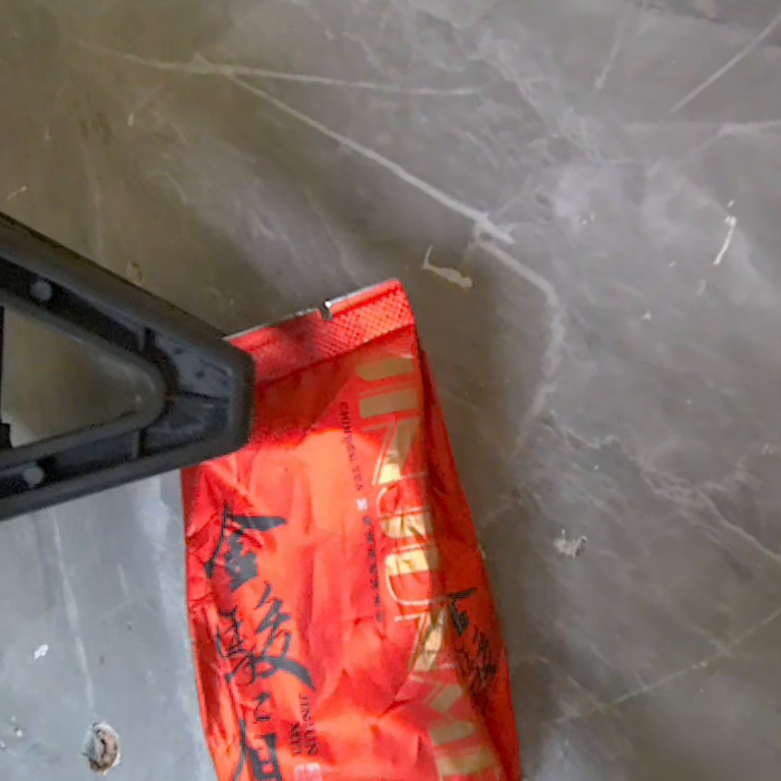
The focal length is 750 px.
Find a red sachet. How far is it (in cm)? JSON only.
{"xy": [337, 579], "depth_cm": 13.5}
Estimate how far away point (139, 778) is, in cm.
17.3
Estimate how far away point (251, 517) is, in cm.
14.1
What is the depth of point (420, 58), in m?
0.17
